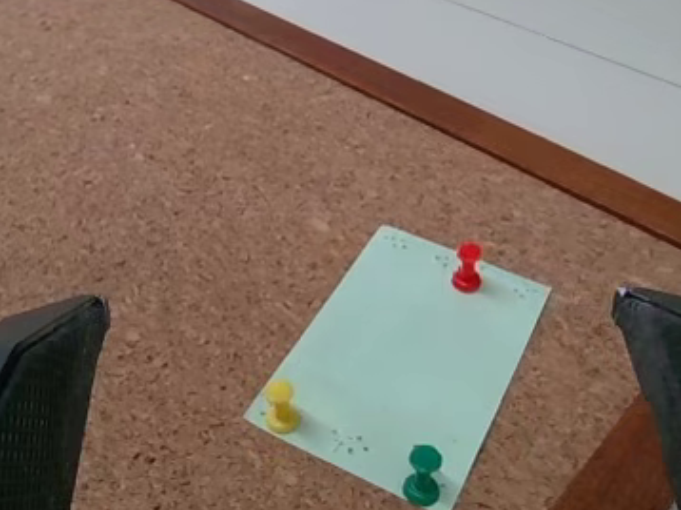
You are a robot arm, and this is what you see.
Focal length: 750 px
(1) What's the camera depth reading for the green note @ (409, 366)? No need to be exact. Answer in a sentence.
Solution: I'd estimate 182 millimetres.
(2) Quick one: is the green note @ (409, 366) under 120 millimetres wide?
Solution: Yes.
